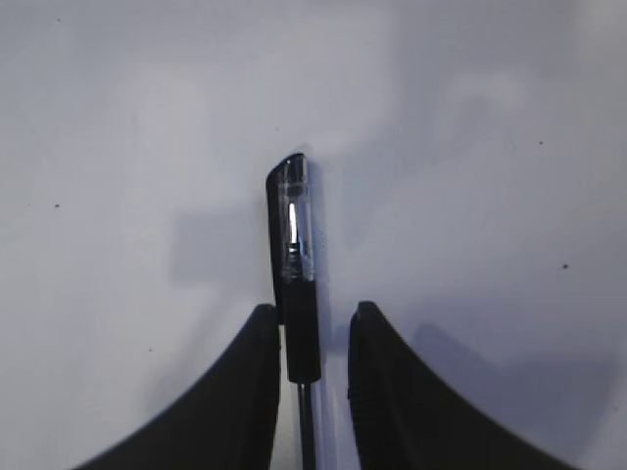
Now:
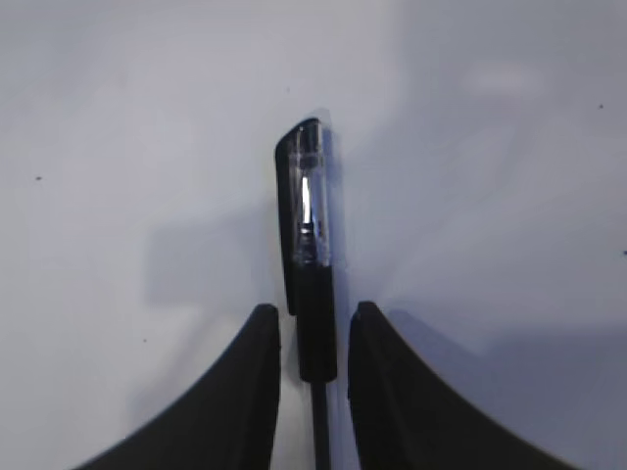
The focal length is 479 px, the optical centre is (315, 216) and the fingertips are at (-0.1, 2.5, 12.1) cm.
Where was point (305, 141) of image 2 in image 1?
[292, 172]
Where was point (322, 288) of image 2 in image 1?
[307, 299]
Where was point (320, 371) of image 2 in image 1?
[306, 373]
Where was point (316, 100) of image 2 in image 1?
[302, 135]
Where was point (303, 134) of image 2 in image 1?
[290, 166]
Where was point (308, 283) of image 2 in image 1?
[294, 295]
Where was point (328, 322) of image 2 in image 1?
[313, 330]
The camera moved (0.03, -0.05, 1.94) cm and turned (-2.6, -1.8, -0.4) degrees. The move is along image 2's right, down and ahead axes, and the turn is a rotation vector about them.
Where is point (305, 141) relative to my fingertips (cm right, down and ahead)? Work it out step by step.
Same point in image 1: (292, 172)
Lens distortion: small
Without the rotation = (292, 172) rotated by (2.6, 1.8, 0.4) degrees = (307, 150)
Disparity in y = 150 - 141 = 9 px, too small to triangulate
Estimated depth: about 12.4 cm
Right of the camera = (x - centre x) * depth / focal length = (305 - 315) * 12.4 / 479 = -0.3 cm
Down from the camera = (y - centre y) * depth / focal length = (141 - 216) * 12.4 / 479 = -1.9 cm
Offset = (right, down, depth) - fingertips = (-0.3, -1.9, 12.4) - (-0.1, 2.5, 12.1) = (-0.2, -4.4, 0.3) cm
Between the fingers? no
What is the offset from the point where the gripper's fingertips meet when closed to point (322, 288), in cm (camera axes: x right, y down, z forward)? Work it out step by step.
Same point in image 1: (307, 299)
Lens distortion: small
Without the rotation = (307, 299) rotated by (2.6, 1.8, 0.4) degrees = (322, 277)
Disparity in y = 277 - 288 = -11 px
Pixels from centre = 277 - 216 = 61 px
Depth = (focal length * move down - pixels from centre * move ahead) / disparity = (479 * (-0.05) - 61 * 1.94) / (-11) = (-23.95 - 118.34) / (-11) = -142.29 / (-11) = 12.9 cm
Right of the camera = (x - centre x) * depth / focal length = (322 - 315) * 12.9 / 479 = 0.2 cm
Down from the camera = (y - centre y) * depth / focal length = (288 - 216) * 12.9 / 479 = 1.9 cm
Offset = (right, down, depth) - fingertips = (0.2, 1.9, 12.9) - (-0.1, 2.5, 12.1) = (0.3, -0.6, 0.8) cm
Between the fingers? maybe
